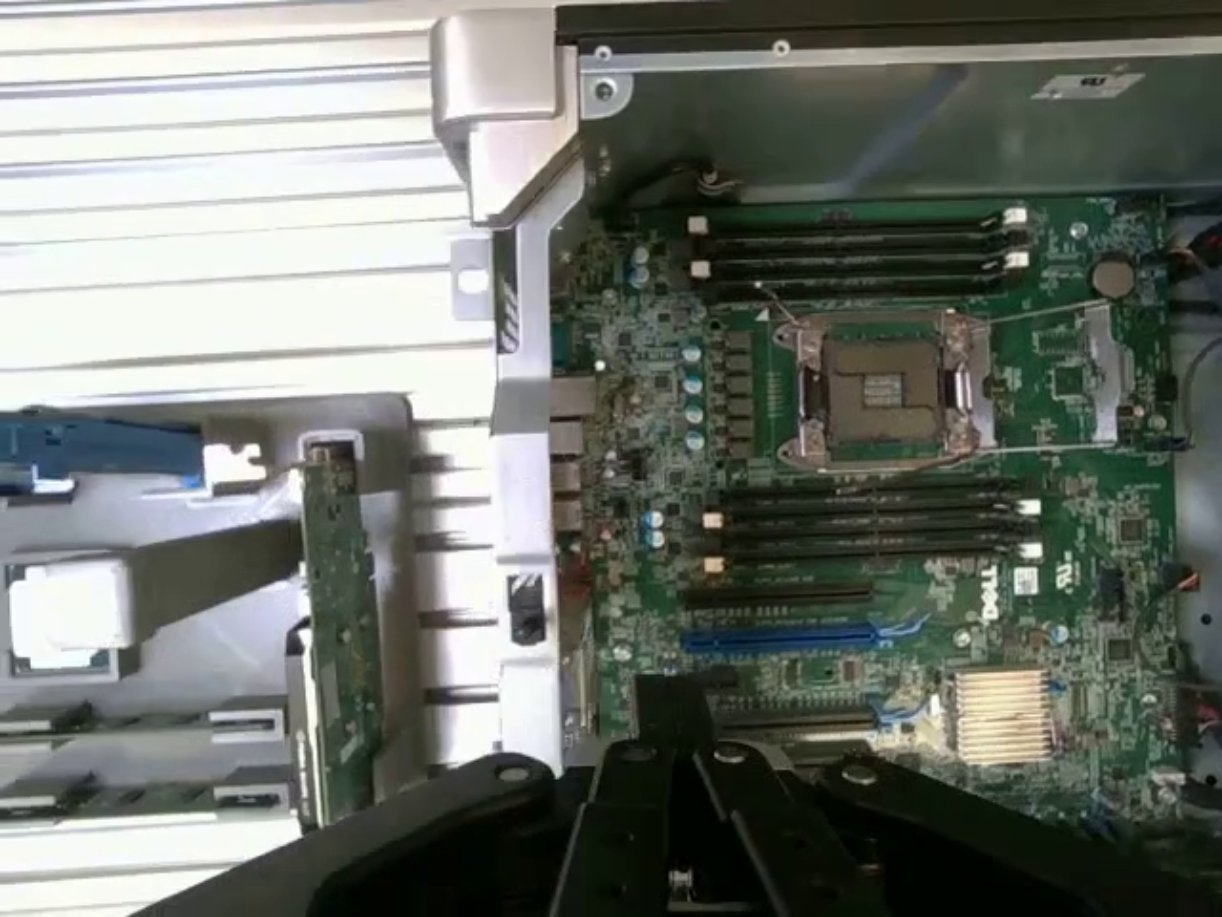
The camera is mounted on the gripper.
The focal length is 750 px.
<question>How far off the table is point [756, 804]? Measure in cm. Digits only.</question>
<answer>28.4</answer>
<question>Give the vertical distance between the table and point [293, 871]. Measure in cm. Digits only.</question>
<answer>29.8</answer>
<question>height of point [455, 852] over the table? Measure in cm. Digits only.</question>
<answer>28.6</answer>
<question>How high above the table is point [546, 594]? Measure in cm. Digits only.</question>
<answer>16.6</answer>
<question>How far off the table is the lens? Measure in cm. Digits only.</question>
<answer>37.5</answer>
